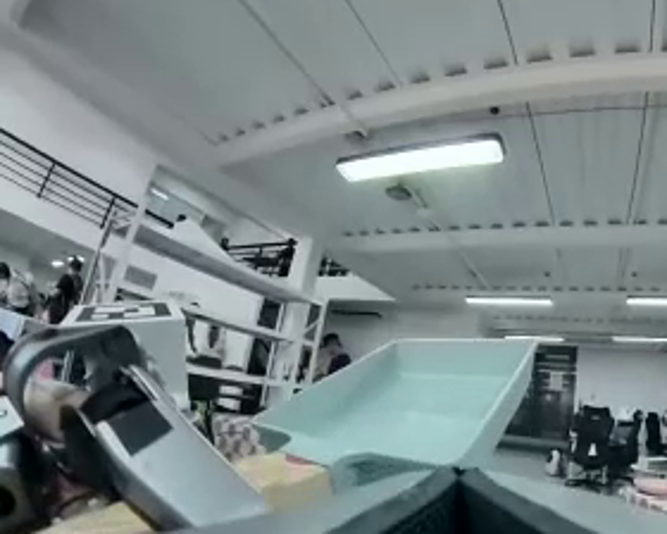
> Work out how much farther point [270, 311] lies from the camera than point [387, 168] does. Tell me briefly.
Close to 4.75 m.
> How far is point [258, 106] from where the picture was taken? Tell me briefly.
Looks like 2.78 m.
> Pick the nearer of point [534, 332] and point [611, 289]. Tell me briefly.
Going with point [611, 289].
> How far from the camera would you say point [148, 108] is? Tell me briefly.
Depth: 3.12 m.
